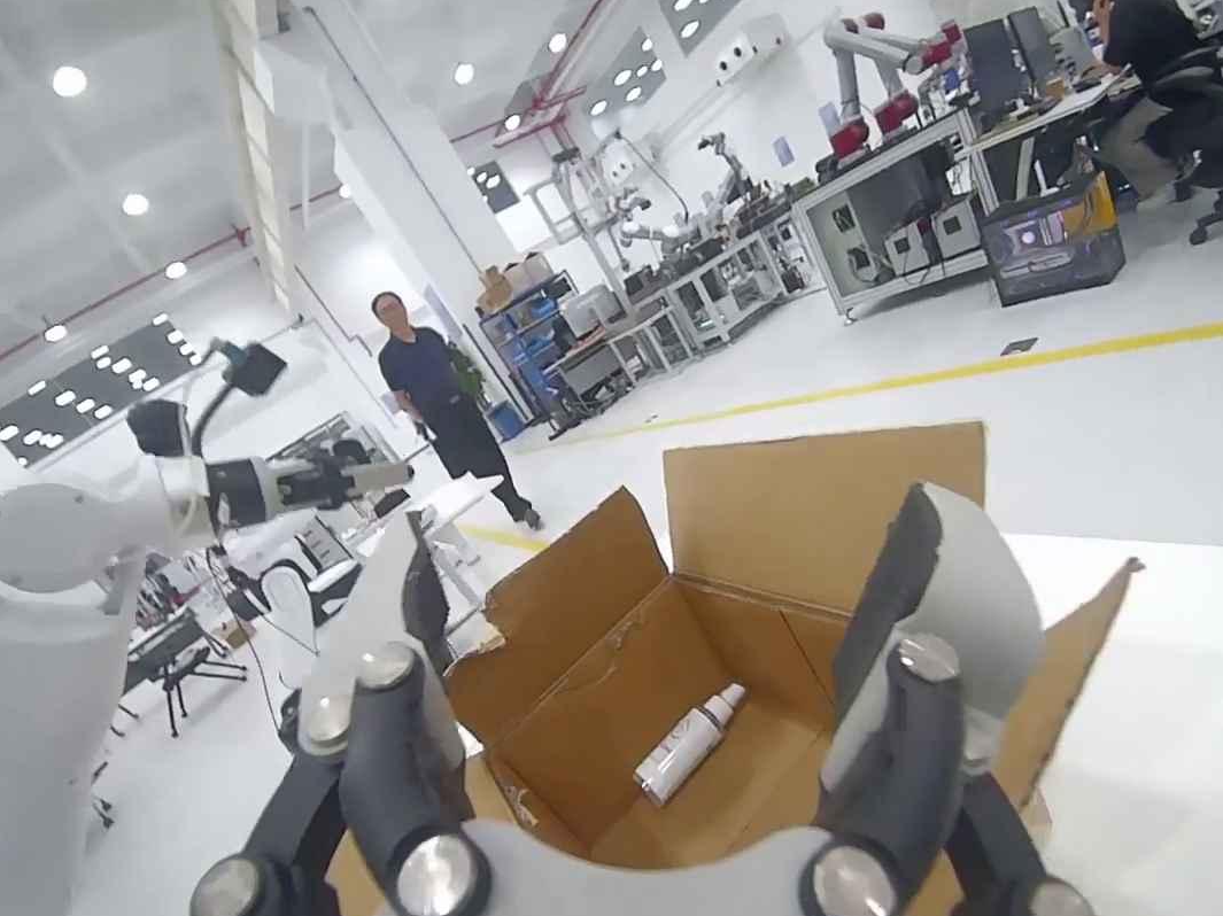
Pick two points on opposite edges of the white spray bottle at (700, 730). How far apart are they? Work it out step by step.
True span ≈ 13.5 cm
Edge pixels: (645, 792), (741, 685)
Apparent span = √((741 − 645)² + (792 − 685)²) = 144 px
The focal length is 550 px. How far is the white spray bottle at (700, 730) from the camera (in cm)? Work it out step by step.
Distance from the camera = focal length × true span ÷ apparent span = 550 × 13.5 ÷ 144 = 51.6 cm
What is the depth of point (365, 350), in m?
6.86
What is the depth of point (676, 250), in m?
5.12
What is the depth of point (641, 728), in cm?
52.4
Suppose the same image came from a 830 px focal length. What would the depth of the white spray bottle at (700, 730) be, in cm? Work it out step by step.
Distance from the camera = focal length × true span ÷ apparent span = 830 × 13.5 ÷ 144 = 77.8 cm
